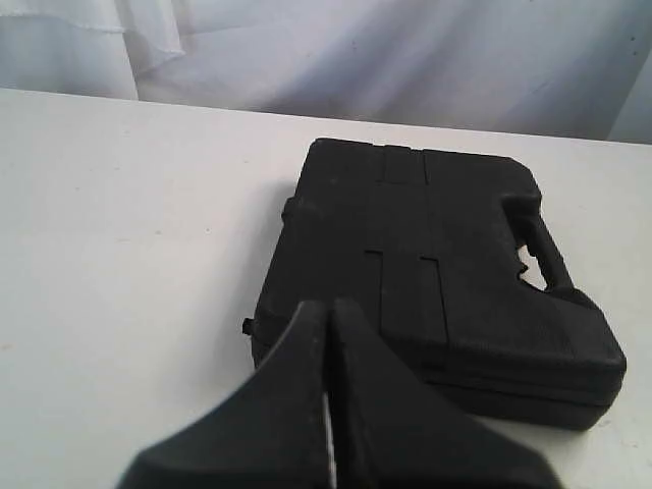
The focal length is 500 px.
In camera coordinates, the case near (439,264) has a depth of thirty-four centimetres.
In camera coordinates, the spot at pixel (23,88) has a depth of seventy-nine centimetres.
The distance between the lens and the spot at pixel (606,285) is forty-two centimetres.
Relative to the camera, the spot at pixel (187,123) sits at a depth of sixty-two centimetres.
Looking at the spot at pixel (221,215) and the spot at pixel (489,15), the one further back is the spot at pixel (489,15).
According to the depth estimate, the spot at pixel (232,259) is forty-one centimetres from the camera.
